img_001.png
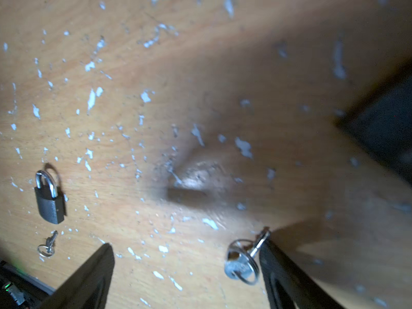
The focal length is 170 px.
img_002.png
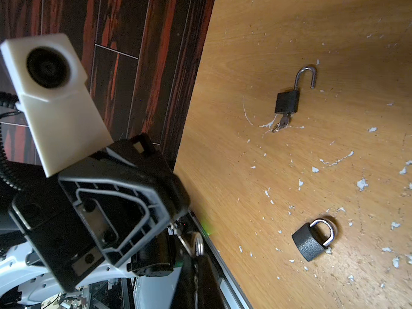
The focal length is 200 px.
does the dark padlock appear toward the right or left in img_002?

right

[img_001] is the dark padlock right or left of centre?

left

